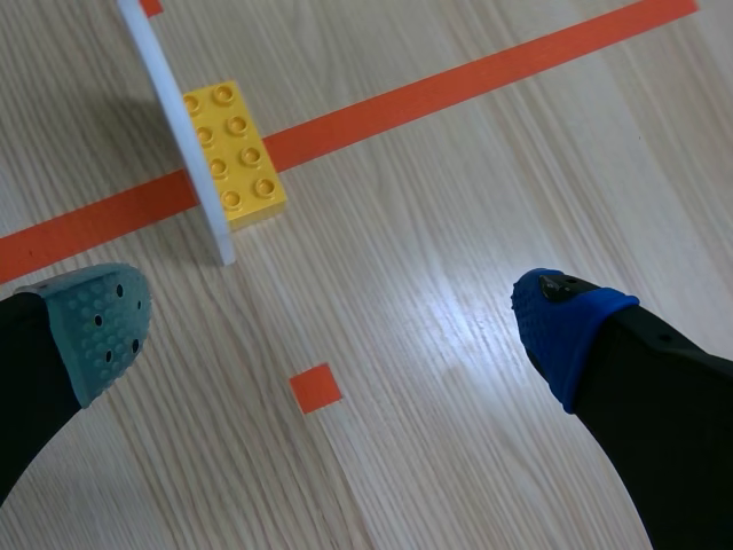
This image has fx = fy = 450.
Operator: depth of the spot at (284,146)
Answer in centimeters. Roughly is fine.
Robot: I'd say 23 centimeters.
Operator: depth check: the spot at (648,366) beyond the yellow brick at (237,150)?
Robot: no
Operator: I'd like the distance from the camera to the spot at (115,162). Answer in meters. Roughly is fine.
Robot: About 0.22 meters.
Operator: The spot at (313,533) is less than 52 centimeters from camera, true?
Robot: yes
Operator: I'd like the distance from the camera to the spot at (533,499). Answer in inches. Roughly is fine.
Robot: 9 inches, roughly.
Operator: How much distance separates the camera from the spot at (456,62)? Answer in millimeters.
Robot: I'd say 257 millimeters.
